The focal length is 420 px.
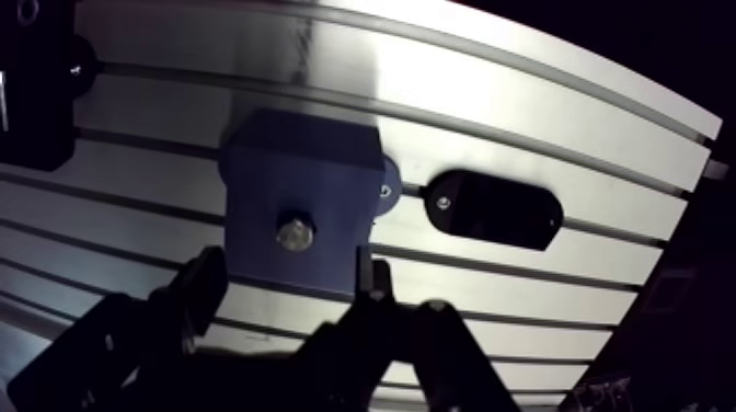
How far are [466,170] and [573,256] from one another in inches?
4.94

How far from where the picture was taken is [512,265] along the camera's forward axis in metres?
0.32

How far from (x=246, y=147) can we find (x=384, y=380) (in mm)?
272

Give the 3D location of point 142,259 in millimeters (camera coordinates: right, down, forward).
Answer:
(-179, 34, 306)

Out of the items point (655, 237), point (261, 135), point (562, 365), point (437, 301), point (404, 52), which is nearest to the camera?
point (437, 301)

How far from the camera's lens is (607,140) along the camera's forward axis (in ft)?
0.85

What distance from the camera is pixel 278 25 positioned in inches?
8.77

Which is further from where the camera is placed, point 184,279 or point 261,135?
point 261,135

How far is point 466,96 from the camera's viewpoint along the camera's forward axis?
246 mm

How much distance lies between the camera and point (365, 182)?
0.647 ft

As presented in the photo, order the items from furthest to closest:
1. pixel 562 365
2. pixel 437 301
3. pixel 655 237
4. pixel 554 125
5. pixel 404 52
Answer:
pixel 562 365
pixel 655 237
pixel 554 125
pixel 404 52
pixel 437 301

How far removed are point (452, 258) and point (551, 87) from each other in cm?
14.4

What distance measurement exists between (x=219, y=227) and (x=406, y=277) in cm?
14.3

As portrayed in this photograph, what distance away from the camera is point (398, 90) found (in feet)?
0.80

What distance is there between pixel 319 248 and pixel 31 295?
34.4 cm

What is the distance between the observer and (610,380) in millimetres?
1779

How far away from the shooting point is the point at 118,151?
0.847 feet

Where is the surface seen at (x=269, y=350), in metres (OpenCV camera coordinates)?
(-0.082, 0.117, 0.351)

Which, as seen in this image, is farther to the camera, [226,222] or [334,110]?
[334,110]

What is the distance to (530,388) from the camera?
390mm

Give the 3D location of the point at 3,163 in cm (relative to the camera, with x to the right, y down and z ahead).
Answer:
(-30.7, -4.6, 25.8)

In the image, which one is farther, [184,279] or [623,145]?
[623,145]

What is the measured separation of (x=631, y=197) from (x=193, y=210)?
33.5cm
